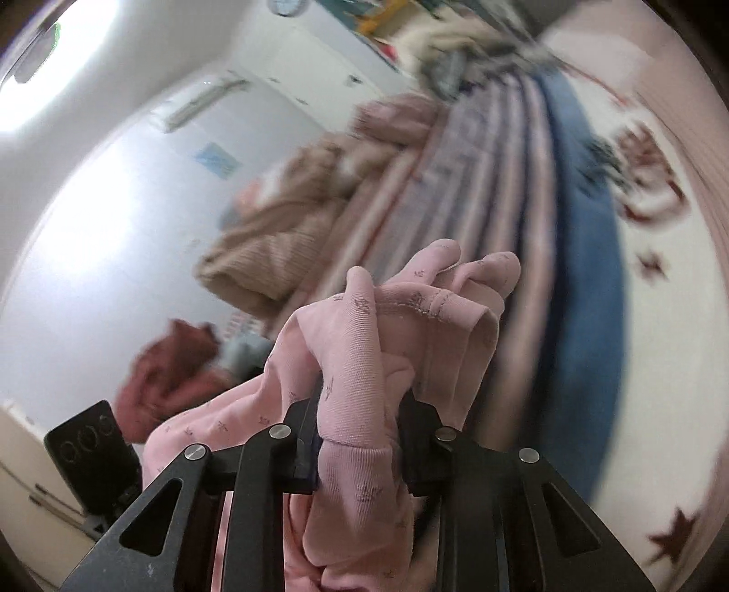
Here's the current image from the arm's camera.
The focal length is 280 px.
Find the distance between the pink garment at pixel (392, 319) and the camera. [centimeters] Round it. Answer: Approximately 10 centimetres.
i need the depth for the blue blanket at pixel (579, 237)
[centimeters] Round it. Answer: 24 centimetres, roughly.
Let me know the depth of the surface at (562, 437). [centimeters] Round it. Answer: Its depth is about 16 centimetres.
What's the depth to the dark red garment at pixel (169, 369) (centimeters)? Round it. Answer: It's 35 centimetres away.
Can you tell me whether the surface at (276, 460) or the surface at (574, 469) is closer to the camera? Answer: The surface at (276, 460) is closer.
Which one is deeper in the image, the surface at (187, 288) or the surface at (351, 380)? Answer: Probably the surface at (187, 288).
